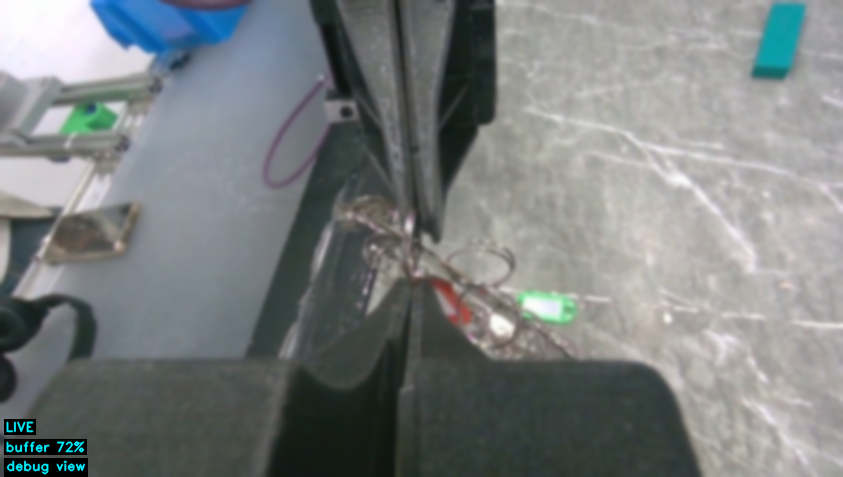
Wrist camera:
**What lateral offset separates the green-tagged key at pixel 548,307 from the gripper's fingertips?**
Approximately 10.3 cm to the right.

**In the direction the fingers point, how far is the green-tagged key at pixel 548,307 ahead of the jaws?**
Still 10.2 cm.

